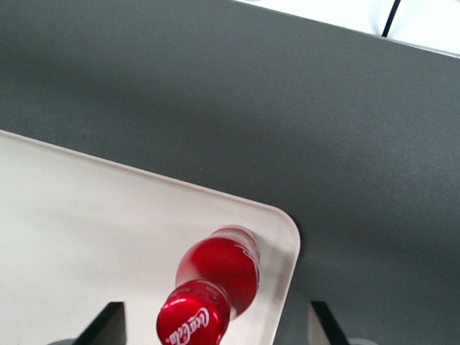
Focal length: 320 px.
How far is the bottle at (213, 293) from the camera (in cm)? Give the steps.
Real size ≈ 4.7 cm
Edges: (175, 278), (247, 307)
Size in the image = √((247 − 175)² + (307 − 278)²) = 78 px
Depth = focal length × real size ÷ size in the image = 320 × 4.7 ÷ 78 = 19.3 cm
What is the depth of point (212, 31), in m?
0.314
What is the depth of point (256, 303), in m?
0.303
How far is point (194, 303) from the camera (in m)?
0.133
